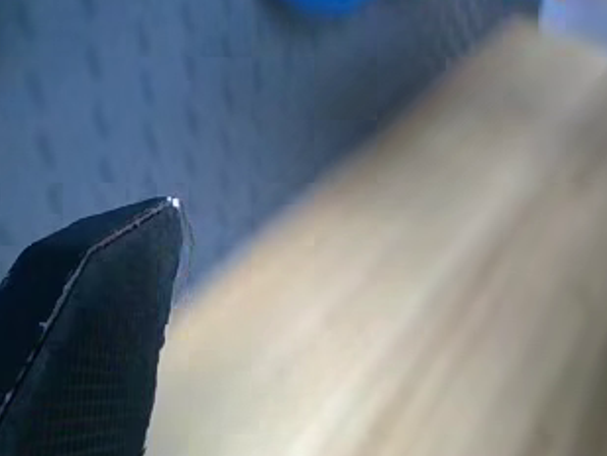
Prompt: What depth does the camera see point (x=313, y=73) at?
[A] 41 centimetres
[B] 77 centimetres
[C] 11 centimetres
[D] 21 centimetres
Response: [A] 41 centimetres

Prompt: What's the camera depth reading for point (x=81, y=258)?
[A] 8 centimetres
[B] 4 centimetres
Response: [A] 8 centimetres

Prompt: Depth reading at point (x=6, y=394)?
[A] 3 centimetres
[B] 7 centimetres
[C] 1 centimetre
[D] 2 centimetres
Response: [B] 7 centimetres

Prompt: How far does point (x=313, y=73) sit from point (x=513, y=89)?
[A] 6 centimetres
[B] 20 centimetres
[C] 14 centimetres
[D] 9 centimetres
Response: [B] 20 centimetres

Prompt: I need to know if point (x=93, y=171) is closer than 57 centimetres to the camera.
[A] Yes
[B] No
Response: [A] Yes

